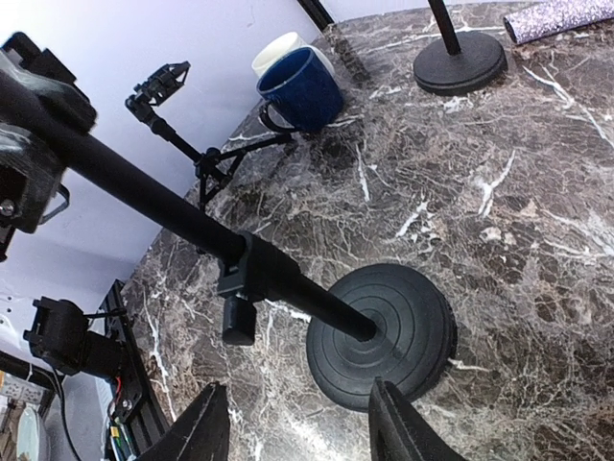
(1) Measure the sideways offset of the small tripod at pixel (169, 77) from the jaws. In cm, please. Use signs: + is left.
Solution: +17.2
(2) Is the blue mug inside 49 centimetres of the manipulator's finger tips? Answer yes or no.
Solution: Yes.
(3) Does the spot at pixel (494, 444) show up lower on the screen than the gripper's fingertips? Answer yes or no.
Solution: Yes.
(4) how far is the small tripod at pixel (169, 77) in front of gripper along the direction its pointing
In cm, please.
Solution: 36.9
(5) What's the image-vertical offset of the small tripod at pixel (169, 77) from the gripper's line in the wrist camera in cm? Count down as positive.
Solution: -10.7
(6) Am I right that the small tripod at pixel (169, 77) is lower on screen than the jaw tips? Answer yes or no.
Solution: No.
